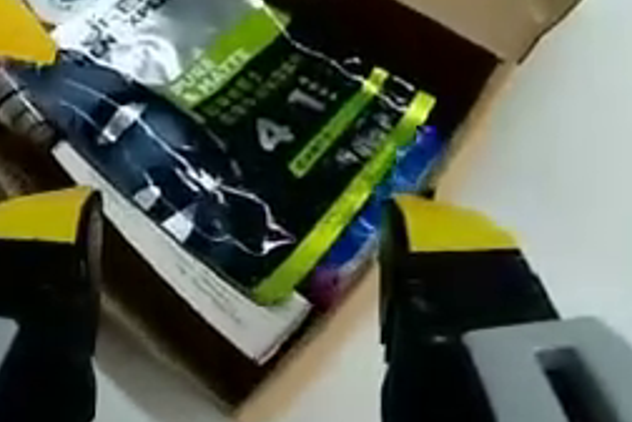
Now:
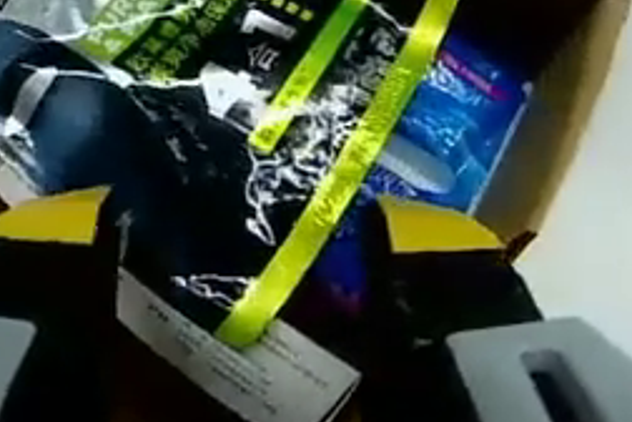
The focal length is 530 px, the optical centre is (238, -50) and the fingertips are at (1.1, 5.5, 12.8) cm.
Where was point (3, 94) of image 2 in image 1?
[99, 115]
